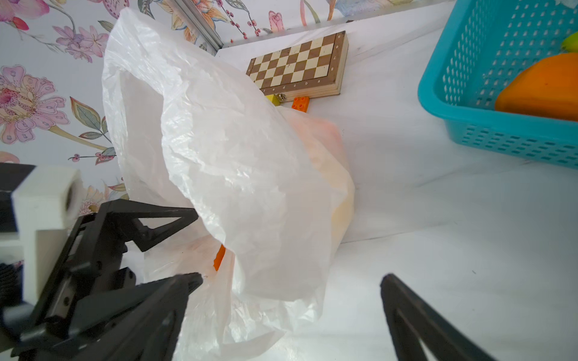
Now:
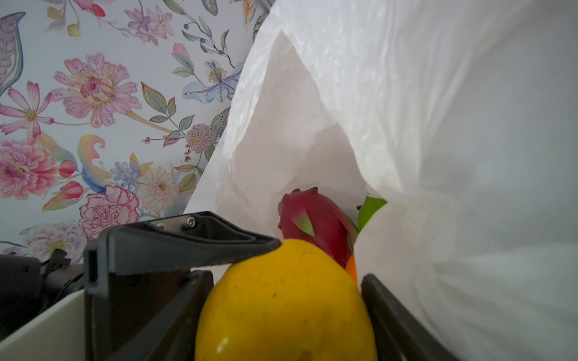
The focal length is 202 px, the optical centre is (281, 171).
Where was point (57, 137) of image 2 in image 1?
out of view
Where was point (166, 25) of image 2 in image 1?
[102, 44]
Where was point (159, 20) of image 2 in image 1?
[94, 38]
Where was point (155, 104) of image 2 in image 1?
[87, 120]
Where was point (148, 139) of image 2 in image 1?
[77, 156]
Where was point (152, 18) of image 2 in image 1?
[86, 36]
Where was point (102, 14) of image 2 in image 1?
[25, 28]
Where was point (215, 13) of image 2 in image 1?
hidden
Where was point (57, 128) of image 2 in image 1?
out of view
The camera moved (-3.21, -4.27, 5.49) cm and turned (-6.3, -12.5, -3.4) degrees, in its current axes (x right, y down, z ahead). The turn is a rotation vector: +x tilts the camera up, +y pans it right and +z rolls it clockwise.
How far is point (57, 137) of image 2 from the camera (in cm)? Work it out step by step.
In image 1: out of view, so can't triangulate
Depth: about 44.9 cm
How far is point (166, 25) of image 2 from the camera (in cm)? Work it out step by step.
In image 1: (102, 44)
Lens distortion: small, but non-square pixels can throw off triangulation
Depth: about 51.3 cm
